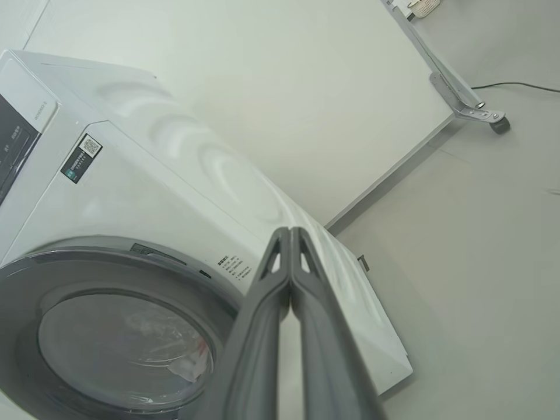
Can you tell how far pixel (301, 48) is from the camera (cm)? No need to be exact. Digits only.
88
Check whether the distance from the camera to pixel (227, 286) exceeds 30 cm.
Yes.
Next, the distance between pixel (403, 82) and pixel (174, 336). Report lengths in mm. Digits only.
971
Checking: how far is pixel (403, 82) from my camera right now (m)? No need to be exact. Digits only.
0.95
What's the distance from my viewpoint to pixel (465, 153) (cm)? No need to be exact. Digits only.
95
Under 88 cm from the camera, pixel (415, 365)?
Yes.
